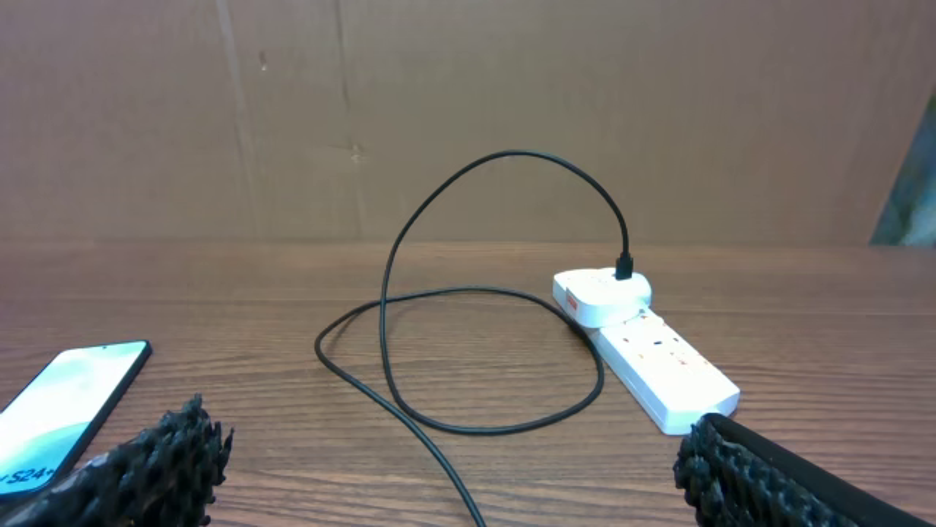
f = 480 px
- Estimate the distance from the fingertips to the phone. No need to be exact.
- ~16 inches
